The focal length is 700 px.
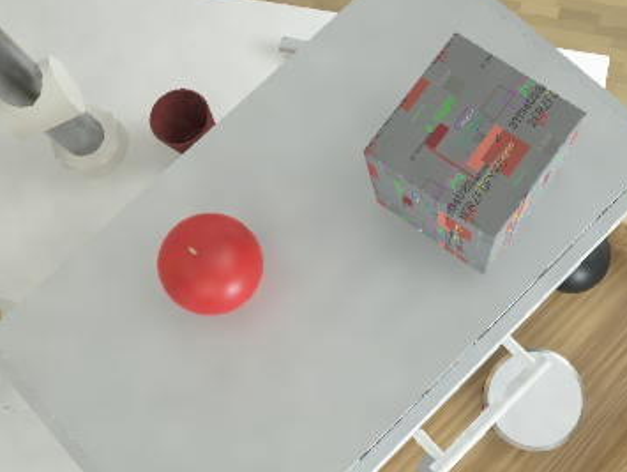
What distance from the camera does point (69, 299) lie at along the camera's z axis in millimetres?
507

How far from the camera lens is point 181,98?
3.118ft

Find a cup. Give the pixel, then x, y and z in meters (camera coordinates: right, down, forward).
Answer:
(181,119), at (-0.177, -0.158, 0.986)

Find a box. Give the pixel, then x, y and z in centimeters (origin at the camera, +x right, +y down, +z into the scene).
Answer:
[470,151], at (8.8, -4.8, 38.6)

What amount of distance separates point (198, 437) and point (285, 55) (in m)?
0.67

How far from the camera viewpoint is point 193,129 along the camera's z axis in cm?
101.6

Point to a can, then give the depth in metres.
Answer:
[539,405], 0.557 metres

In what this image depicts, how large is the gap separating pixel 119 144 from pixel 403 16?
58.3 cm

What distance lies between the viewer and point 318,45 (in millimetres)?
527

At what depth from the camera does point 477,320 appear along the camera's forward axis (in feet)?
1.49

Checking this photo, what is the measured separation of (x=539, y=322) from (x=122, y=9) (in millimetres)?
799

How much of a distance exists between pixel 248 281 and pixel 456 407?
0.26 m

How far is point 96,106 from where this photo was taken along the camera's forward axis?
101.7 centimetres

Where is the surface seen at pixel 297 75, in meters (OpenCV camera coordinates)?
(-0.011, -0.118, 0.524)

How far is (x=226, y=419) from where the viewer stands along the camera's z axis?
0.47 metres

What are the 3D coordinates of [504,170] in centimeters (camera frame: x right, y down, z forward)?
(10.6, -3.6, 38.0)

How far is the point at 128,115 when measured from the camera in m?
1.04
